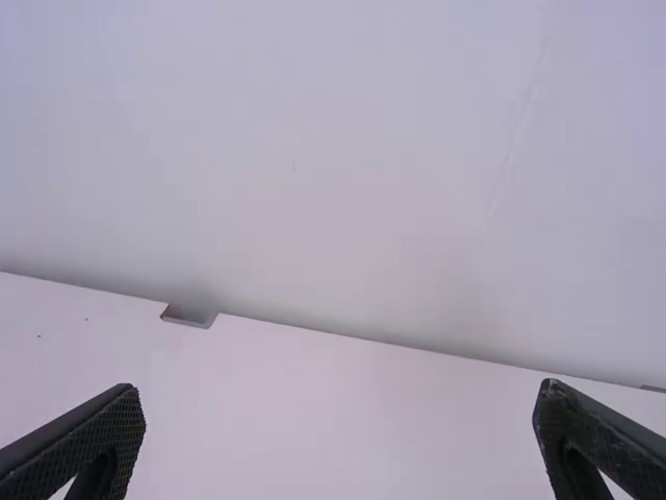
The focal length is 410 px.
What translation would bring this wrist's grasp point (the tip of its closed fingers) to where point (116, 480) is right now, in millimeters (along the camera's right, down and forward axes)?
(-46, 12, -11)

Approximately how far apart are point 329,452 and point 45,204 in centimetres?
44.9

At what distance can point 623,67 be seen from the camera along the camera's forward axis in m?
0.336

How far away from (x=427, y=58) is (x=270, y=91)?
0.147 metres

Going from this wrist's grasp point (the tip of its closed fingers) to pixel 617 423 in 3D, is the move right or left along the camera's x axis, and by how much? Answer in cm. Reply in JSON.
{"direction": "right", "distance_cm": 4.8}

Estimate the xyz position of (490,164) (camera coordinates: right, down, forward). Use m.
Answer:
(0.151, -0.087, 0.392)

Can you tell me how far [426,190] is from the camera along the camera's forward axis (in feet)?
1.363

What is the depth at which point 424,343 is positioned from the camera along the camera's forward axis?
0.519 m

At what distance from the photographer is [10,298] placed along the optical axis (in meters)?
0.501

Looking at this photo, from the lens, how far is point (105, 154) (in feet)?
1.488

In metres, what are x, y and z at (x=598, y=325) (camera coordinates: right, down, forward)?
(0.305, 0.081, 0.466)

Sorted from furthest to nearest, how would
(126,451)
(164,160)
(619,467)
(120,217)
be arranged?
(120,217) > (164,160) > (126,451) > (619,467)

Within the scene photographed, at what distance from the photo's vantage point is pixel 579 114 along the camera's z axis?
1.176ft

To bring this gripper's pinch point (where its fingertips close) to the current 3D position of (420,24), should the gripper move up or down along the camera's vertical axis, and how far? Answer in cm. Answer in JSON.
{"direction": "up", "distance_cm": 22.9}

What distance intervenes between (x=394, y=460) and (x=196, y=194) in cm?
34.5

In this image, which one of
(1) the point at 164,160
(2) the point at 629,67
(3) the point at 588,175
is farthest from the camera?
(1) the point at 164,160

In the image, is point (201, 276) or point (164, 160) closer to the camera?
point (164, 160)

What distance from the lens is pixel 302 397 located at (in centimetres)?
42.5

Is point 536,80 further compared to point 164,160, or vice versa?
point 164,160

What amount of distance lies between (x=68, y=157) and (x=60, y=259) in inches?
6.19

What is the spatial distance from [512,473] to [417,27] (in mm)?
408

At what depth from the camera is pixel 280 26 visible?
35.9cm

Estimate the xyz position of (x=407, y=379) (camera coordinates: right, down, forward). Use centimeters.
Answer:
(8.2, 14.0, 45.9)

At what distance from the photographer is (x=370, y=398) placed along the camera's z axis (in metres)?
0.432

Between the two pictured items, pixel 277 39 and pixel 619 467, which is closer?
pixel 619 467

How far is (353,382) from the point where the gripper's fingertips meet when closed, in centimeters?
36.8

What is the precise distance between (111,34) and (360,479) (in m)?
0.472
